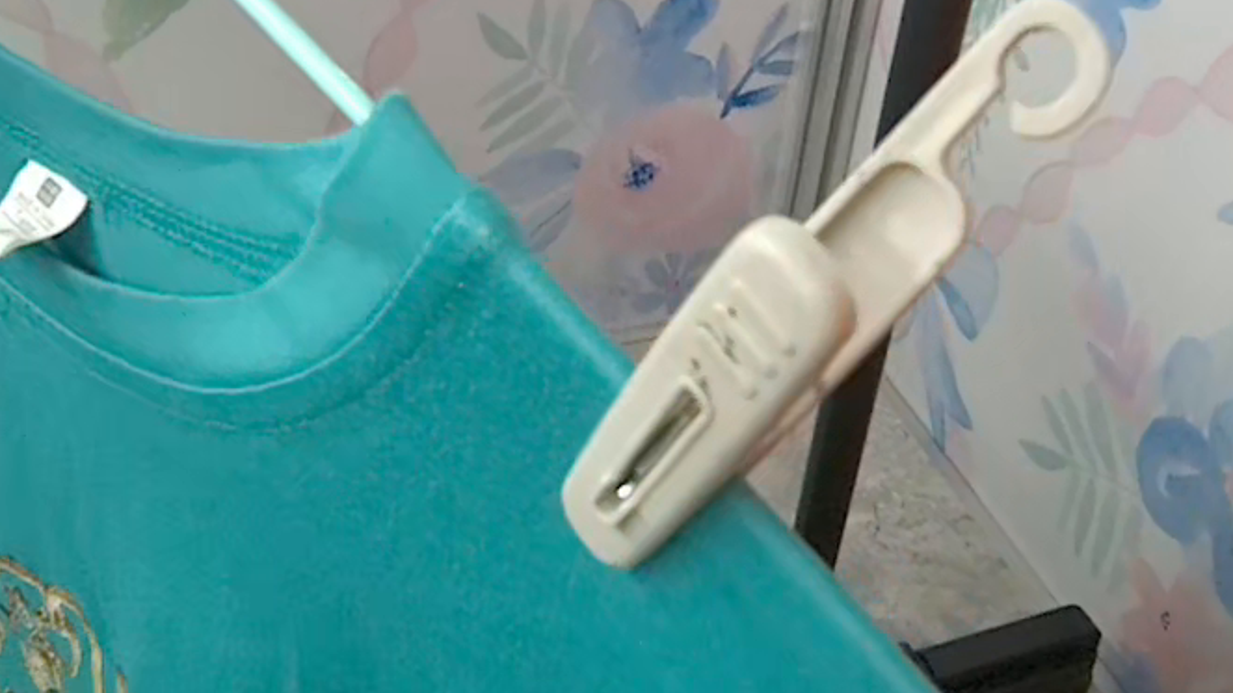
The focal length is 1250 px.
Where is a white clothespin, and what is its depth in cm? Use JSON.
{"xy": [798, 298], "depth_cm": 13.4}
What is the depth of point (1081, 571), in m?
0.739
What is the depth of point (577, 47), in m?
0.835
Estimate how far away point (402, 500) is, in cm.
19.0
